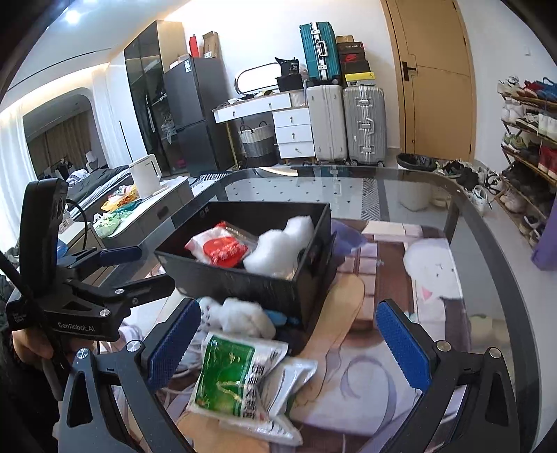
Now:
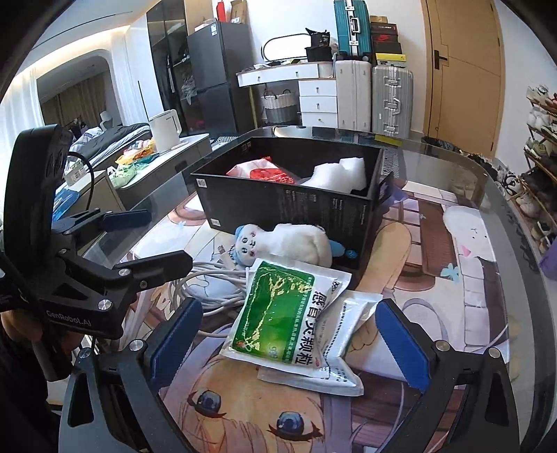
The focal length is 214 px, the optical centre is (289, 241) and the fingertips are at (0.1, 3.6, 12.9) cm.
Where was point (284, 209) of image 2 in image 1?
[229, 287]
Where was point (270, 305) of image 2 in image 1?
[220, 372]
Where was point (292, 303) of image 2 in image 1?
[237, 371]
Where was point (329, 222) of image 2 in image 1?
[267, 297]
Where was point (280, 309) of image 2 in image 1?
[227, 376]
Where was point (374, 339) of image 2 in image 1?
[317, 395]
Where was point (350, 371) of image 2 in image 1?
[289, 426]
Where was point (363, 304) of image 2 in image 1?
[299, 370]
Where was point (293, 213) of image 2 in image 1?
[236, 290]
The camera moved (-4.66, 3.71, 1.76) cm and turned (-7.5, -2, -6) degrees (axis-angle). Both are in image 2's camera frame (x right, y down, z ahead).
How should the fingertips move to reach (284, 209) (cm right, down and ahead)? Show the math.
In image 1: (229, 287)
Lens distortion: small
Corrected for the turn = (229, 287) rotated by (7.5, 2, 6) degrees = (235, 252)
Parallax in x = 235 - 284 = -49 px
Pixels from centre = 235 - 289 = -54 px
Depth = (focal length × move right - pixels from centre × move ahead) / parallax = (214 × (-4.66) - (-54) × 1.76) / (-49) = (-997.24 - (-95.04)) / (-49) = -902.2 / (-49) = 18.4 cm
Right of the camera = (x - centre x) × depth / focal length = (284 - 289) × 18.4 / 214 = -0.4 cm
Down from the camera = (y - centre y) × depth / focal length = (209 - 241) × 18.4 / 214 = -2.8 cm
Offset = (right, down, depth) - fingertips = (-0.4, -2.8, 18.4) - (0.1, 3.6, 12.9) = (-0.5, -6.4, 5.5) cm
Between the fingers? no
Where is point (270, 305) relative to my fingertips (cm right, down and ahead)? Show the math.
In image 1: (220, 372)
Lens distortion: too large to triangulate
Estimated depth ≈ 13.5 cm
Right of the camera = (x - centre x) × depth / focal length = (270 - 289) × 13.5 / 214 = -1.2 cm
Down from the camera = (y - centre y) × depth / focal length = (305 - 241) × 13.5 / 214 = 4.0 cm
Offset = (right, down, depth) - fingertips = (-1.2, 4.0, 13.5) - (0.1, 3.6, 12.9) = (-1.3, 0.4, 0.6) cm
Between the fingers? yes
